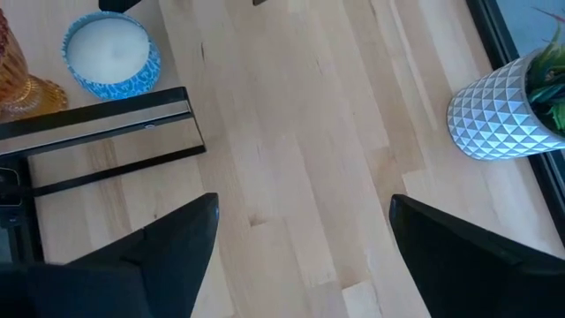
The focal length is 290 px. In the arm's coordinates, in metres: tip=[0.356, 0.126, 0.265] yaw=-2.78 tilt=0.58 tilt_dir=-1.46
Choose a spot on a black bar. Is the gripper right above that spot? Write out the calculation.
Black bar: at (128, 168)
Where the gripper would land: (255, 212)
Error right in the picture ≈ -0.162 m
Error up in the picture ≈ 0.053 m
Picture right, in the arm's axes = (cos(yaw), sin(yaw)) = (cos(-2.78), sin(-2.78)) = (-0.935, -0.354)
Picture up, in the arm's axes = (-sin(yaw), cos(yaw)) = (0.354, -0.935)
Move = error right × picture right + error up × picture up = -0.162 × (-0.935, -0.354) + 0.053 × (0.354, -0.935) = (0.170, 0.008) m
Target = tip + move = (0.356, 0.126) + (0.170, 0.008) = (0.526, 0.134) m
Length of the move = √(0.170² + 0.008²) = 0.170 m
Lined up (within 0.02 m)? 0.170 ≥ 0.02, so no
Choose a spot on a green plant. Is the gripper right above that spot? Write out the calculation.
Green plant: at (546, 71)
Where the gripper would land: (255, 212)
Error right in the picture ≈ 0.337 m
Error up in the picture ≈ 0.167 m
Picture right, in the arm's axes = (cos(yaw), sin(yaw)) = (cos(-2.78), sin(-2.78)) = (-0.935, -0.354)
Picture up, in the arm's axes = (-sin(yaw), cos(yaw)) = (0.354, -0.935)
Move = error right × picture right + error up × picture up = 0.337 × (-0.935, -0.354) + 0.167 × (0.354, -0.935) = (-0.256, -0.275) m
Target = tip + move = (0.356, 0.126) + (-0.256, -0.275) = (0.100, -0.149) m
Length of the move = √((-0.256)² + (-0.275)²) = 0.376 m
Lined up (within 0.02 m)? 0.376 ≥ 0.02, so no
